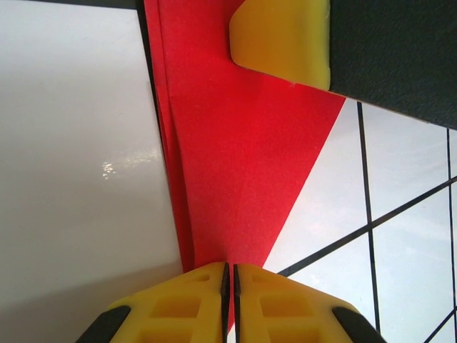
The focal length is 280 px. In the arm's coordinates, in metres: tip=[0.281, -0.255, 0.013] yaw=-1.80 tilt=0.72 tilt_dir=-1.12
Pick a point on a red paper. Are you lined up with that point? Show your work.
Red paper: at (245, 132)
Going straight down, the gripper lands at: (221, 270)
Gap right in the picture ≈ 0.010 m
Gap up in the picture ≈ 0.049 m
Picture right, in the arm's axes = (cos(yaw), sin(yaw)) = (cos(-1.80), sin(-1.80)) = (-0.227, -0.974)
Picture up, in the arm's axes = (-sin(yaw), cos(yaw)) = (0.974, -0.227)
Move = gap right × picture right + gap up × picture up = 0.010 × (-0.227, -0.974) + 0.049 × (0.974, -0.227) = (0.045, -0.021) m
New position = tip + move = (0.281, -0.255) + (0.045, -0.021) = (0.326, -0.276) m
Length of the move = √(0.045² + (-0.021)²) = 0.050 m
Lined up (within 0.02 m)? 0.050 ≥ 0.02, so no
